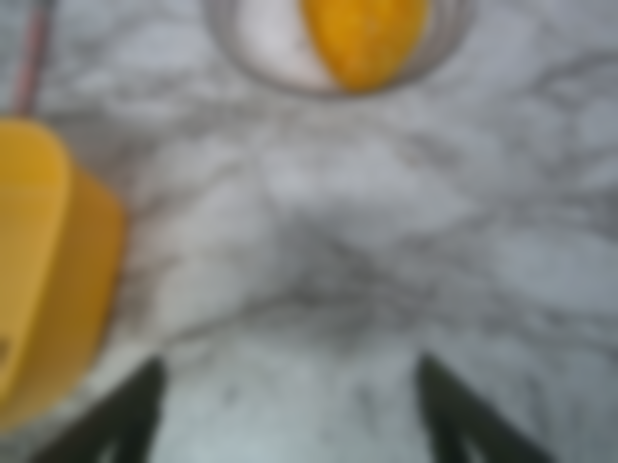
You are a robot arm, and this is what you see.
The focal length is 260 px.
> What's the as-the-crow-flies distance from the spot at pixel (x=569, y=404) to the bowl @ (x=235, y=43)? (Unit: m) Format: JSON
{"result_m": 0.317}
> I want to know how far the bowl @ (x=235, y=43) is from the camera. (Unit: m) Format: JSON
{"result_m": 0.205}
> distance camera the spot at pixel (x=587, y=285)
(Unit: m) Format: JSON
{"result_m": 0.180}
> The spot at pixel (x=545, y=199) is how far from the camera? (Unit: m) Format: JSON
{"result_m": 0.196}
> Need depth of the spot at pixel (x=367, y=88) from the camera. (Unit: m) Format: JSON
{"result_m": 0.185}
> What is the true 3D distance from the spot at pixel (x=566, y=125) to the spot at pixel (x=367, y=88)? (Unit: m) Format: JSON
{"result_m": 0.161}
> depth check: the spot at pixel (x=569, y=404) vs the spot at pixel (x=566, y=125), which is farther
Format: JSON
{"result": "spot at pixel (x=566, y=125)"}
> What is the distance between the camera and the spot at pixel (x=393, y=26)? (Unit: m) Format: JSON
{"result_m": 0.168}
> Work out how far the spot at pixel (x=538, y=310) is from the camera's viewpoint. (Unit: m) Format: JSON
{"result_m": 0.176}
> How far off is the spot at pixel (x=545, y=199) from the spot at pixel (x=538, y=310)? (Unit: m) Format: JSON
{"result_m": 0.075}
